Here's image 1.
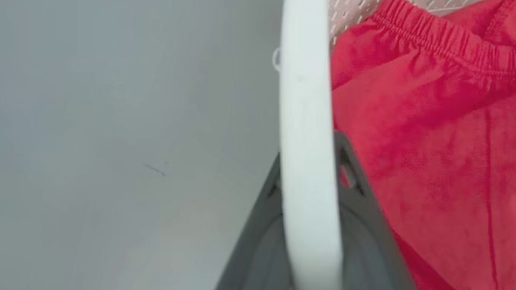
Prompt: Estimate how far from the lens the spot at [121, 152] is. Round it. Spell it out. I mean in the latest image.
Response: Twenty-one centimetres.

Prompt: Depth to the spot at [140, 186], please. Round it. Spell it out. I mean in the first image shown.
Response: Twenty-one centimetres.

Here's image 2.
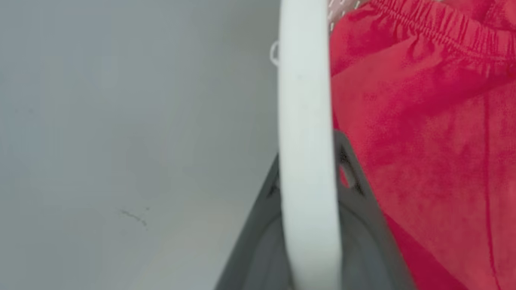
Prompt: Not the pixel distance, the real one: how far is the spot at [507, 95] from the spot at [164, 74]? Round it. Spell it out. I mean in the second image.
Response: Seventeen centimetres.

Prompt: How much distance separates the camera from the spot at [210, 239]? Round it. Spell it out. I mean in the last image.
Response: Twenty-one centimetres.

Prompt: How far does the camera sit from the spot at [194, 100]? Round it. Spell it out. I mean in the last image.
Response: Twenty-one centimetres.

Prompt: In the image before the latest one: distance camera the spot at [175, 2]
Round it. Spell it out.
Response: Twenty-one centimetres.

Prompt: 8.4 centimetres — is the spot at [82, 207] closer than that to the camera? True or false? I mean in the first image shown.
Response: False.

